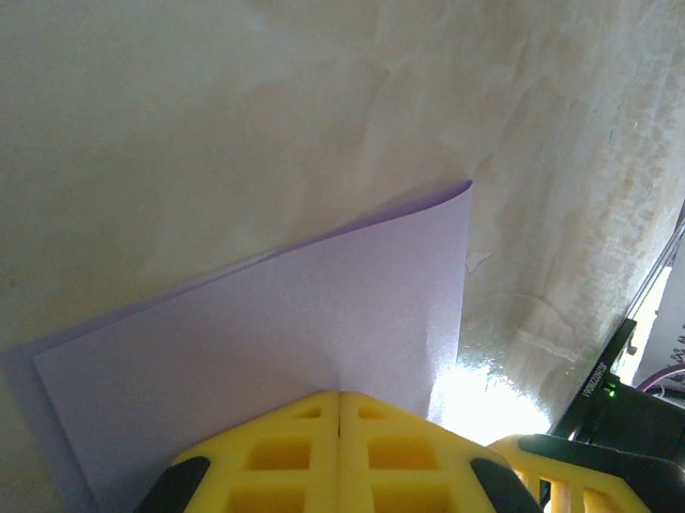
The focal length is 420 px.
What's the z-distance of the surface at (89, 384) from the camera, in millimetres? 54 millimetres
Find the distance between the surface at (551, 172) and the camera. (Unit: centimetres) 14.6 centimetres
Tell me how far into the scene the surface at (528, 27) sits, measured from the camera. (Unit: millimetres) 105 millimetres
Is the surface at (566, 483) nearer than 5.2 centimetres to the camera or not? no
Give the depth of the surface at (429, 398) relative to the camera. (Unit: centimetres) 13.1 centimetres
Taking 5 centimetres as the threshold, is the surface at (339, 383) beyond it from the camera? yes
